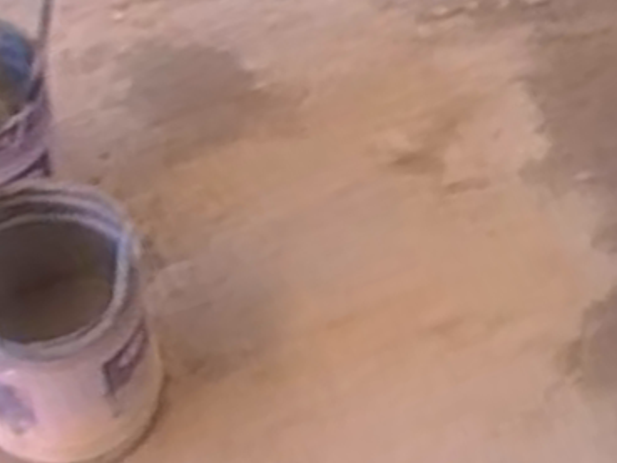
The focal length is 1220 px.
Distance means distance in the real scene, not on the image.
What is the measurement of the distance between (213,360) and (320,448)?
230 millimetres

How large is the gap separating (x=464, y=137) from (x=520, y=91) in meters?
0.160

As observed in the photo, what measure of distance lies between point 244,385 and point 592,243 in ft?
2.117

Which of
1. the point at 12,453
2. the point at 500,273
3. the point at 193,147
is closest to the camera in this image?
the point at 12,453

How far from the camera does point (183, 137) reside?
7.369ft

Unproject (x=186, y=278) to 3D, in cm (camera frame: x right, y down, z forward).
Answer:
(-20.1, 7.7, 202.4)

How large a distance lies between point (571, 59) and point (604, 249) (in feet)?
1.534

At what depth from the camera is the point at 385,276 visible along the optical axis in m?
2.006

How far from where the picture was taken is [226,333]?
1951 mm

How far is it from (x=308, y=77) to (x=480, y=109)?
336 millimetres

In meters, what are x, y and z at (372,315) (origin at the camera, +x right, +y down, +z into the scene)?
(0.102, 0.133, 1.944)

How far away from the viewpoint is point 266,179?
7.155ft

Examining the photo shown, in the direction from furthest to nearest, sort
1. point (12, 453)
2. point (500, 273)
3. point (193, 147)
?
1. point (193, 147)
2. point (500, 273)
3. point (12, 453)

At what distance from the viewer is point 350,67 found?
2366 mm

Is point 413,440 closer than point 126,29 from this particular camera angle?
Yes

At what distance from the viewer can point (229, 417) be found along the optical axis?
6.059ft

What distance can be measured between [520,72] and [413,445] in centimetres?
83.1

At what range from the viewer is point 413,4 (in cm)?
249.1

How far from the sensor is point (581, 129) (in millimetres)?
2236

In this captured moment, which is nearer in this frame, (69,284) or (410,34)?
(69,284)

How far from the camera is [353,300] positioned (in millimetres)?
1973

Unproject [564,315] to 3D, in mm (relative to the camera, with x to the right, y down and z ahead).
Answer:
(411, 134, 1943)

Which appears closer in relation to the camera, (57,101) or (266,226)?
(266,226)
